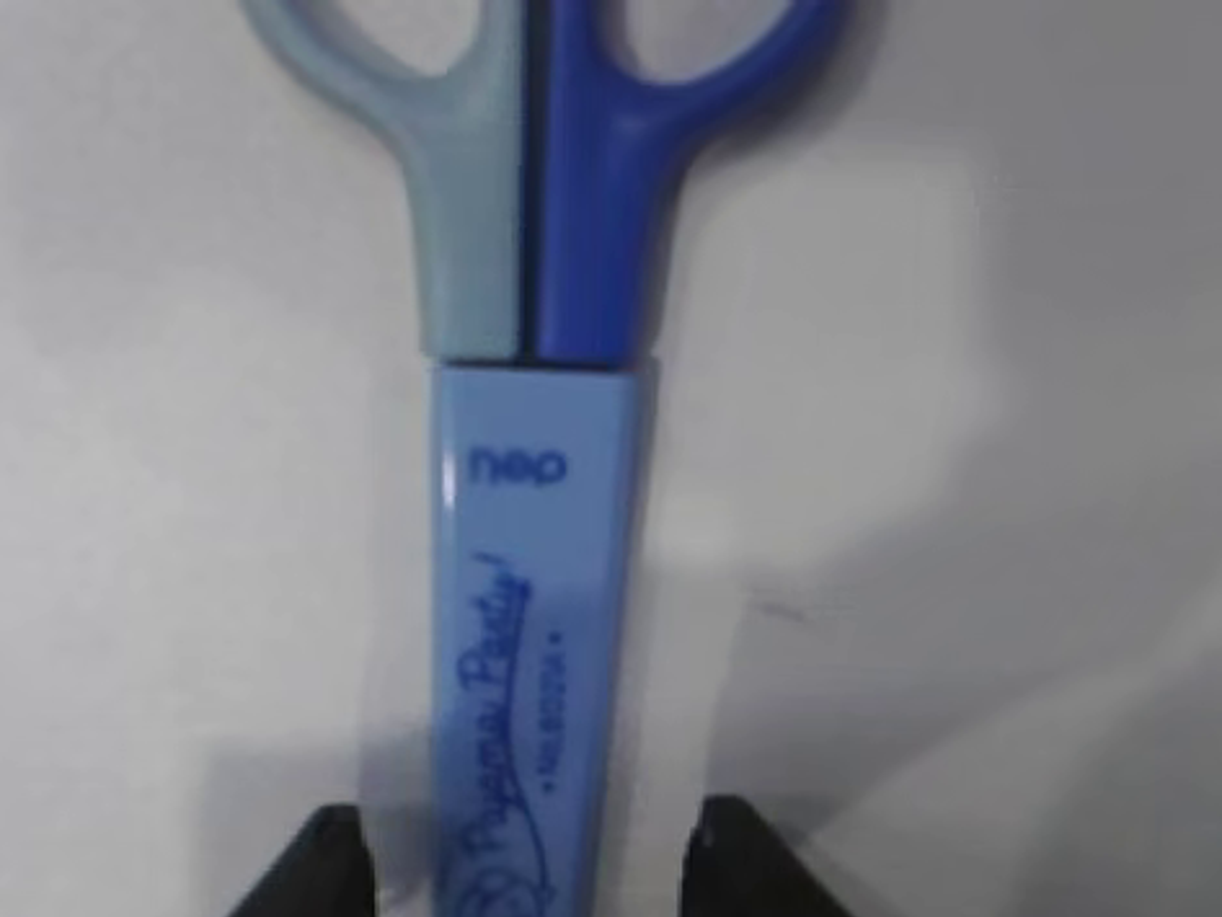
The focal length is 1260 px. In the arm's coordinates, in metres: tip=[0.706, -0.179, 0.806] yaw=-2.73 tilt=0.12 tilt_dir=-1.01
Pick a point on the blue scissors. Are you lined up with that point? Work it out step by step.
Blue scissors: pixel (543, 161)
Where the gripper would land: (523, 833)
Gap right in the image ≈ 0.002 m
Gap up in the image ≈ 0.061 m
Image right, in the arm's axes = (cos(yaw), sin(yaw)) = (cos(-2.73), sin(-2.73)) = (-0.916, -0.400)
Image up, in the arm's axes = (-sin(yaw), cos(yaw)) = (0.400, -0.916)
Move = gap right × image right + gap up × image up = 0.002 × (-0.916, -0.400) + 0.061 × (0.400, -0.916) = (0.023, -0.057) m
Target = tip + move = (0.706, -0.179) + (0.023, -0.057) = (0.729, -0.236) m
Distance to move = √(0.023² + (-0.057)²) = 0.061 m
Lined up (within 0.02 m)? 0.061 ≥ 0.02, so no
